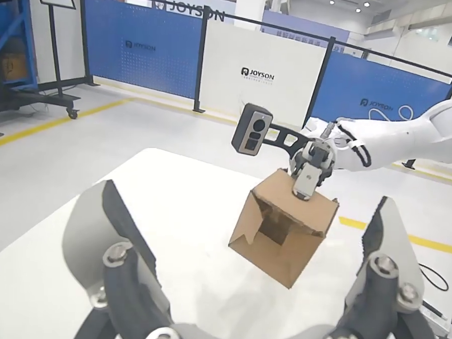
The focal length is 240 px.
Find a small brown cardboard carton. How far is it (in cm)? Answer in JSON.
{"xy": [259, 239], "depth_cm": 26.8}
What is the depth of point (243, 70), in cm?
285.5
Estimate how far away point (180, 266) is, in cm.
40.9
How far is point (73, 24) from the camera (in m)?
2.675
